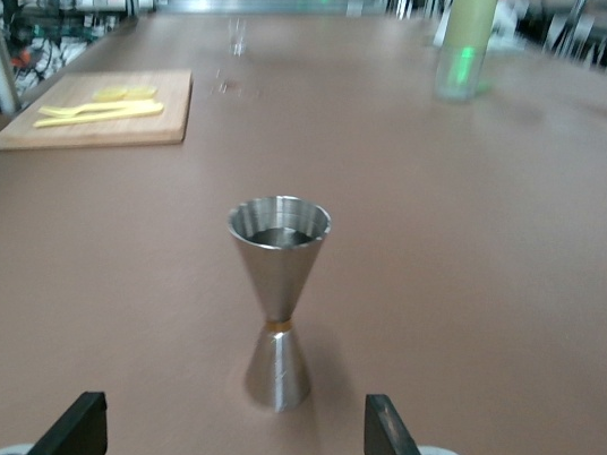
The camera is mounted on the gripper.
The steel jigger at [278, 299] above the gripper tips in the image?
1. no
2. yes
2
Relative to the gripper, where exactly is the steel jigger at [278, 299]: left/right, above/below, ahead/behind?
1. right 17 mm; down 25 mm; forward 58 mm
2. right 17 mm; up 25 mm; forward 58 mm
2
